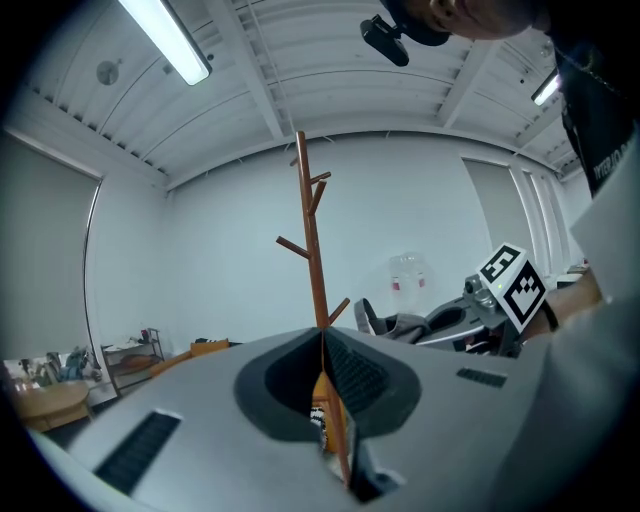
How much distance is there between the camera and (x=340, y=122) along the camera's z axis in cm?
129.9

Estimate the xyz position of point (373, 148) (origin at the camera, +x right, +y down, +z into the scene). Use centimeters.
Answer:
(59.0, -120.7, 143.4)

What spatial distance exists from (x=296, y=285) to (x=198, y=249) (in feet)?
4.283

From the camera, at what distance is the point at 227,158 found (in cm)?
145.2

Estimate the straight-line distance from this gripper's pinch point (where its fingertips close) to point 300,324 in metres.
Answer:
1.339

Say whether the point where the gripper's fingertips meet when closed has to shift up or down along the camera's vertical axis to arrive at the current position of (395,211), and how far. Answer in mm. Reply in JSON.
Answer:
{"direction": "up", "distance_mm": 477}

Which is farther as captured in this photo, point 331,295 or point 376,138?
point 376,138

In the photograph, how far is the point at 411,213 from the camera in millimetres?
1304

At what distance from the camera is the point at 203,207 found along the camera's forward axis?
1592mm

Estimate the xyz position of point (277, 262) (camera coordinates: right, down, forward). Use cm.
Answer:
(-41.2, 6.5, 139.9)

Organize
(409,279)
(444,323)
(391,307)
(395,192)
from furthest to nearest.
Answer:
1. (395,192)
2. (391,307)
3. (409,279)
4. (444,323)

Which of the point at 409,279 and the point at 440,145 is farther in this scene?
the point at 440,145

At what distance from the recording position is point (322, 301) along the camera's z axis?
0.355 metres

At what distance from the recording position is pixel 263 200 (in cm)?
149.9

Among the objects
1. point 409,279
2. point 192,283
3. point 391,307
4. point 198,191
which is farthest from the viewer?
point 198,191

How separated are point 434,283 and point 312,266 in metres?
1.370

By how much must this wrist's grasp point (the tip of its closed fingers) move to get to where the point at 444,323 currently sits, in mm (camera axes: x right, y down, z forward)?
(176, 48, 66)

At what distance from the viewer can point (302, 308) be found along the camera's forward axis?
131.9 cm

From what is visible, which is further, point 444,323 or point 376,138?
point 376,138

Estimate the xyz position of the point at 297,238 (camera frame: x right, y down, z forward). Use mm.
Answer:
(-221, -163, 1404)

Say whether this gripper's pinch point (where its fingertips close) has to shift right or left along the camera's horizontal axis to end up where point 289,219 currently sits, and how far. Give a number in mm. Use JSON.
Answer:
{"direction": "left", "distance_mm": 316}

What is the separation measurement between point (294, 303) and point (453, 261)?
5.202 ft

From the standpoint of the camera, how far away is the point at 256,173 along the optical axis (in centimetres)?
155.7

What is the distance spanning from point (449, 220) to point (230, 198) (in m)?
2.416

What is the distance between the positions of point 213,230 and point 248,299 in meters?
0.916

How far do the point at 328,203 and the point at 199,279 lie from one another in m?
1.682

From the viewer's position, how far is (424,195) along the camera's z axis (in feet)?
4.300
